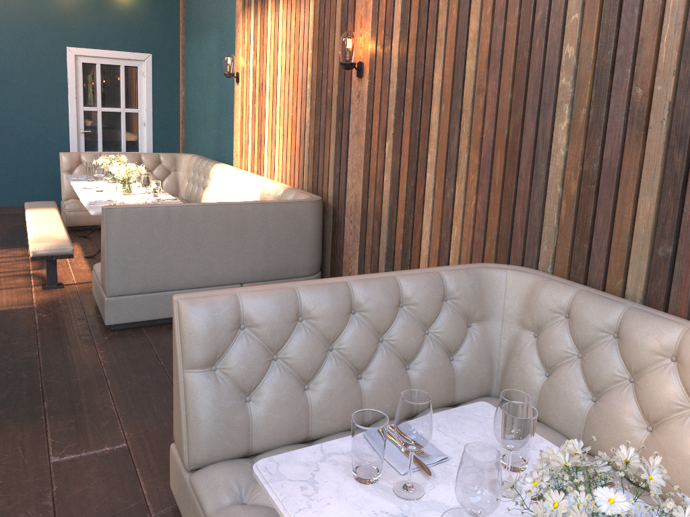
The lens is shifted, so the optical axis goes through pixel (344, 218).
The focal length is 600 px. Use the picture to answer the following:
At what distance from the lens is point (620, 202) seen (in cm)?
251

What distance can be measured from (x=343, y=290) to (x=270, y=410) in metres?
0.55

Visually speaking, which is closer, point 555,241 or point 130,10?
point 555,241

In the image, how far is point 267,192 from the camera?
5487mm

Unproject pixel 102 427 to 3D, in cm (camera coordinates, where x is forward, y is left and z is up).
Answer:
(287, 117, -101)

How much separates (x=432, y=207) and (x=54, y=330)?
8.70 feet

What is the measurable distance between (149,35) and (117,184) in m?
4.50

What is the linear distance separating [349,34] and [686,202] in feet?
8.62

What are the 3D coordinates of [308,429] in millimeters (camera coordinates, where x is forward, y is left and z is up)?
(2314, 143, -819)

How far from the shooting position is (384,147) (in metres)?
4.10

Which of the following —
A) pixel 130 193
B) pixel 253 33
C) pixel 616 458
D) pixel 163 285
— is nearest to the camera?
pixel 616 458

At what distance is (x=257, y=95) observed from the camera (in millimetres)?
6166

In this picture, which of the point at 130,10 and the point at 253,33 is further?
the point at 130,10

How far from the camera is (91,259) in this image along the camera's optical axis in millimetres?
5792

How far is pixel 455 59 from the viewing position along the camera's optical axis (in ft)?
11.2

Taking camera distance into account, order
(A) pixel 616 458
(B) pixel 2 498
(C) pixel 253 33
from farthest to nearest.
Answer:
1. (C) pixel 253 33
2. (B) pixel 2 498
3. (A) pixel 616 458

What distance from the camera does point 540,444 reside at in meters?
1.66

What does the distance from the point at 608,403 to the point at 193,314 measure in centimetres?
159

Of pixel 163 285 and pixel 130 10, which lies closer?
pixel 163 285

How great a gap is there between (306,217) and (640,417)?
2868 millimetres

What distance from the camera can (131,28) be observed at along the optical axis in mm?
8572

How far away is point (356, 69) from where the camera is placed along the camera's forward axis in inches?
170

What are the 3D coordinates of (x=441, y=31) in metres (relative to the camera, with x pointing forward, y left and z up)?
(3.50, -0.57, 1.09)
